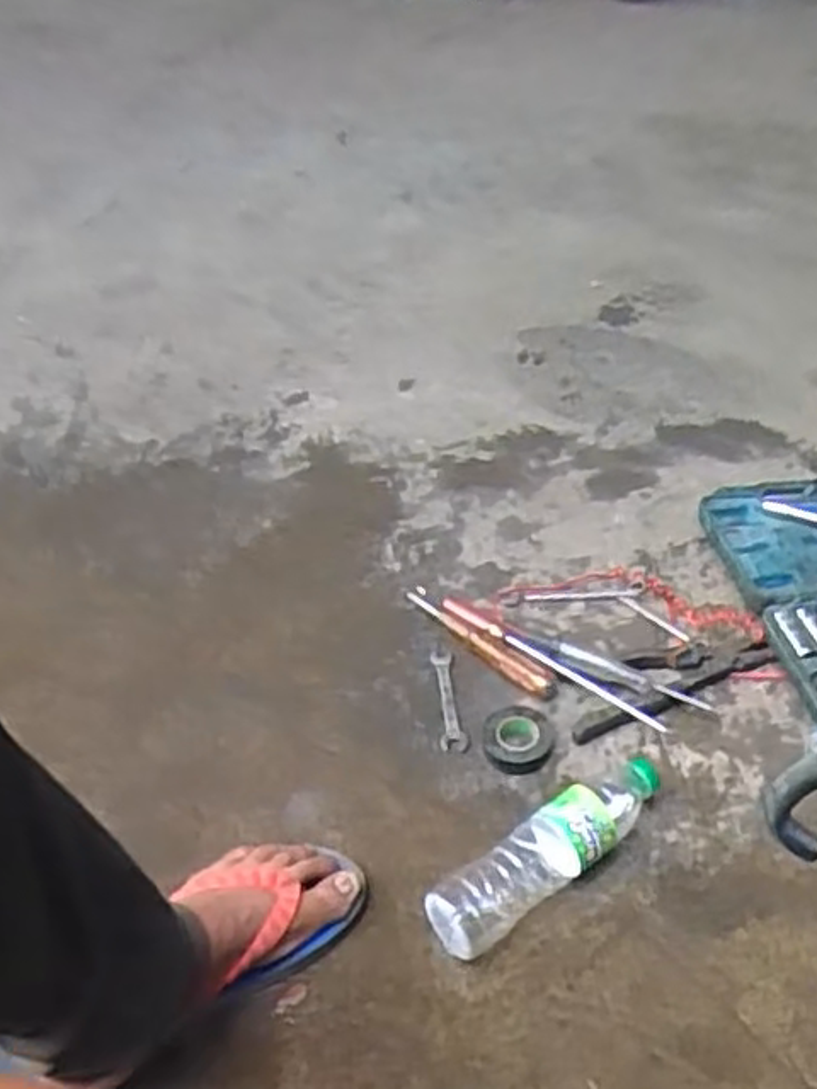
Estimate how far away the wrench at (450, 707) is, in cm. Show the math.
Opposite edges: (442, 650), (455, 752)
True size across the line of sight ~ 9.9 cm
Apparent size = sqrt((455 - 442)**2 + (752 - 650)**2) = 103 px
Focal length ~ 1030 px
Depth = focal length * true size / apparent size = 1030 * 9.9 / 103 = 99.0 cm
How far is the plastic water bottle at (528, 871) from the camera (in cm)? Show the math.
Opposite edges: (435, 937), (657, 770)
True size across the line of sight ~ 22.6 cm
Apparent size = sqrt((657 - 435)**2 + (937 - 770)**2) = 278 px
Depth = focal length * true size / apparent size = 1030 * 22.6 / 278 = 83.7 cm
